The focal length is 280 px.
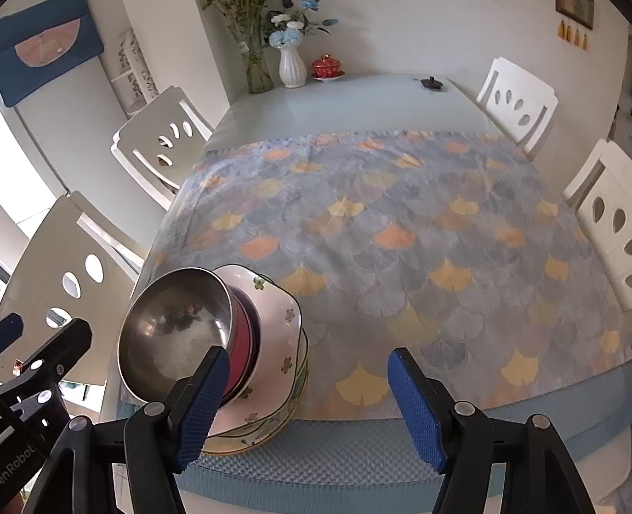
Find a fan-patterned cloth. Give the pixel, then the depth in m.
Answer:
[395, 238], 0.381 m

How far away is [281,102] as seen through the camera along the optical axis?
30.38 inches

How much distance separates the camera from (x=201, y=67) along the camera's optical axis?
70.5 centimetres

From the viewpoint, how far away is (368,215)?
414 millimetres

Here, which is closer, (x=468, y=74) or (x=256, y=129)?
(x=256, y=129)

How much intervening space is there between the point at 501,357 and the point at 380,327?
15.1cm

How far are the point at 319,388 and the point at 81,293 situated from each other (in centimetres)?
43.5

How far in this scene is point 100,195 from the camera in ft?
2.816

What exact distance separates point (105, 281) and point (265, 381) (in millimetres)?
397

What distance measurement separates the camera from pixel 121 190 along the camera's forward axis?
0.979 m

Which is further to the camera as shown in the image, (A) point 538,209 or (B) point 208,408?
(A) point 538,209

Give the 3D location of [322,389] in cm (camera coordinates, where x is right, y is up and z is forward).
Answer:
(0.8, -13.6, 26.9)

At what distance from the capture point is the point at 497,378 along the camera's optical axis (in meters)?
0.245

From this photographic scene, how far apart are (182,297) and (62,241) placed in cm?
34.9

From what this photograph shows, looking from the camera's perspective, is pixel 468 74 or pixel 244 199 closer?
pixel 244 199

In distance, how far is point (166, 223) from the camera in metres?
0.476

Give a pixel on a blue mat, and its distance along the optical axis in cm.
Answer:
(349, 459), 22.1 cm

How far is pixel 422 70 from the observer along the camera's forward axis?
85.1 cm

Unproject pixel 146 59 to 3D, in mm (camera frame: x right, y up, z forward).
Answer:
(-547, 675, 641)
